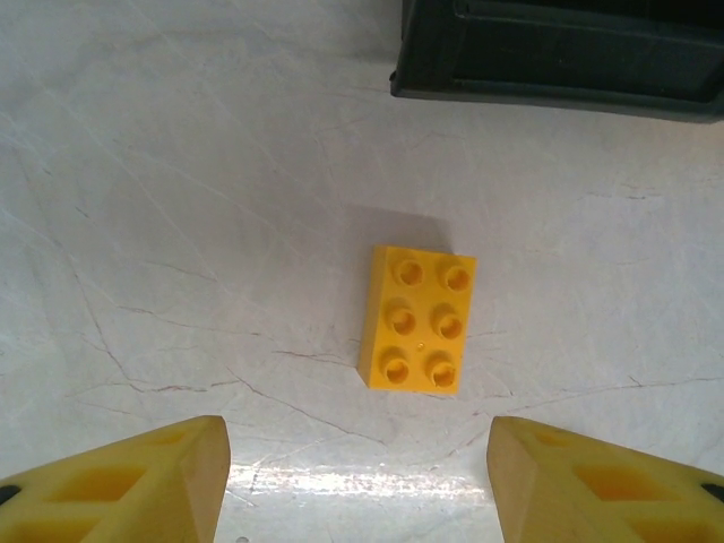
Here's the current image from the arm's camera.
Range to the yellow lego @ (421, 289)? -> Somewhere near 0.147 meters.
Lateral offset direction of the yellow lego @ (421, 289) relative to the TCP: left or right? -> For the yellow lego @ (421, 289), it's right.
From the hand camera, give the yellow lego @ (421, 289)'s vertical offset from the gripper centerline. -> That's 0.003 meters up, gripper frame.
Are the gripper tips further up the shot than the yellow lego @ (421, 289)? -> No.
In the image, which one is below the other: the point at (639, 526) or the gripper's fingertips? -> In the image, the point at (639, 526) is below the gripper's fingertips.
